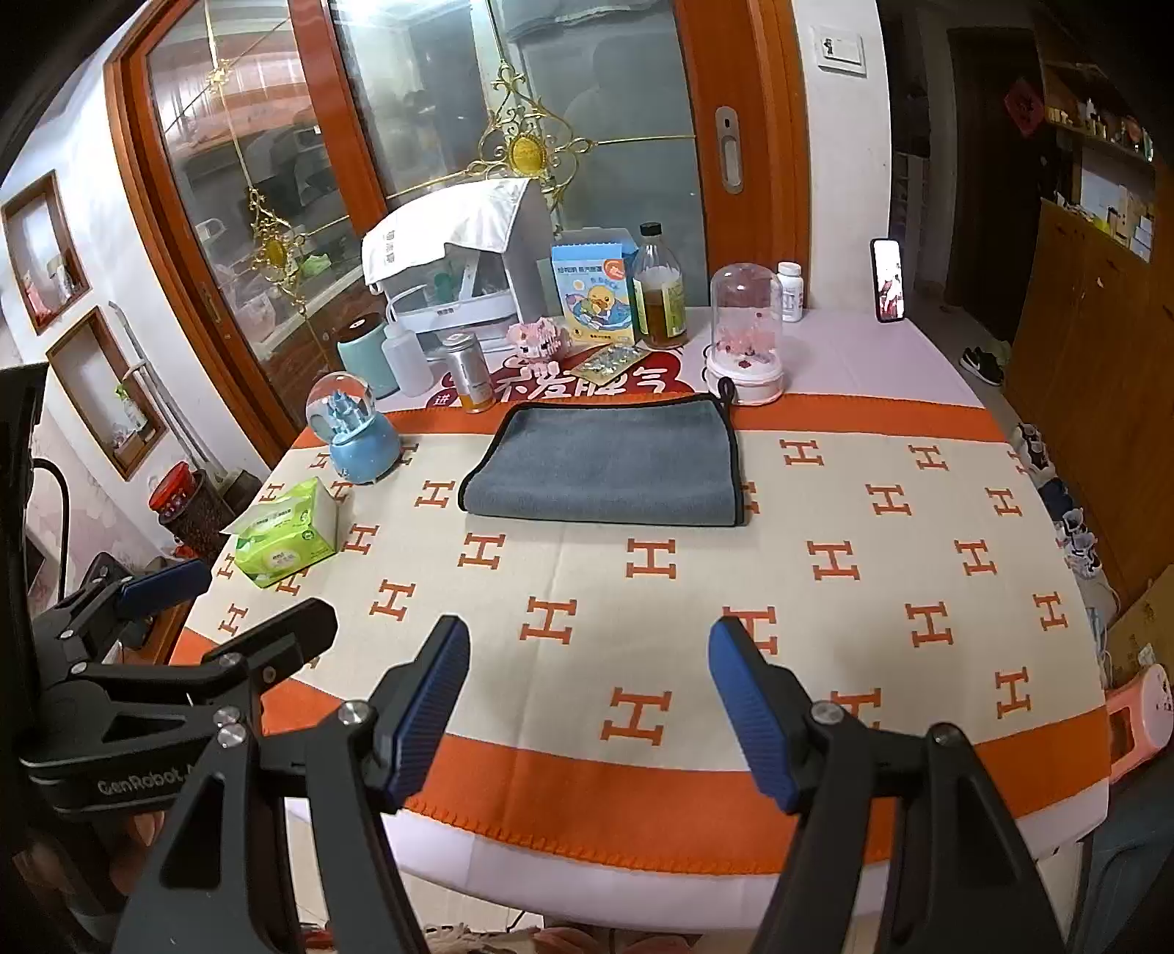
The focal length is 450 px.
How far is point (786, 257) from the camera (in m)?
0.658
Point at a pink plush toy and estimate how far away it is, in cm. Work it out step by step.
Pixel: (540, 343)
Opposite edges: (521, 358), (566, 332)
Apparent size = sqrt((566 - 521)**2 + (358 - 332)**2) = 52 px
Real size ~ 7.8 cm
Depth = focal length * real size / apparent size = 450 * 7.8 / 52 = 67.5 cm
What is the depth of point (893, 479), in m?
0.417
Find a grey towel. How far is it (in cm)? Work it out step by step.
Pixel: (662, 465)
Opposite edges: (483, 460), (738, 460)
Apparent size = 738 - 483 = 255 px
Real size ~ 29.3 cm
Depth = focal length * real size / apparent size = 450 * 29.3 / 255 = 51.7 cm
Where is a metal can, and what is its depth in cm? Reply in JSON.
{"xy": [462, 349], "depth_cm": 56.3}
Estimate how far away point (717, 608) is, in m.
0.366
